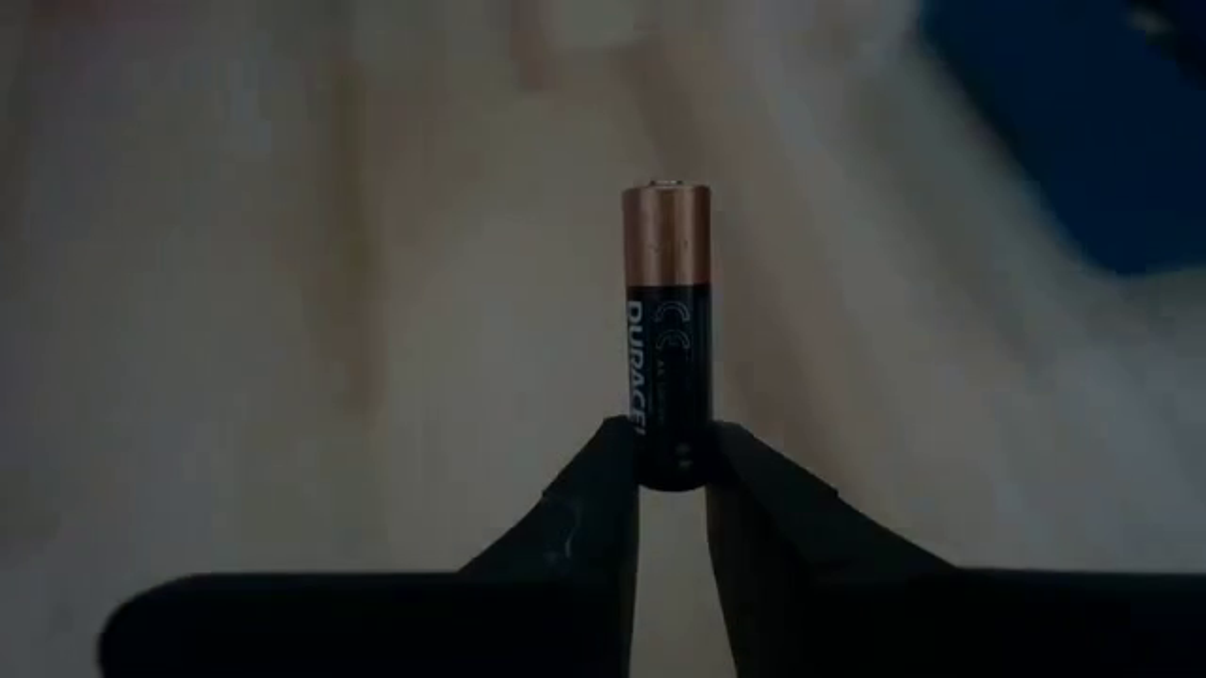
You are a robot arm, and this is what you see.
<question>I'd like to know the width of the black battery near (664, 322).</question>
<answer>1.3 centimeters</answer>
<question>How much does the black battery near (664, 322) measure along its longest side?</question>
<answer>4.7 centimeters</answer>
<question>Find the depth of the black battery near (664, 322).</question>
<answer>9.5 centimeters</answer>
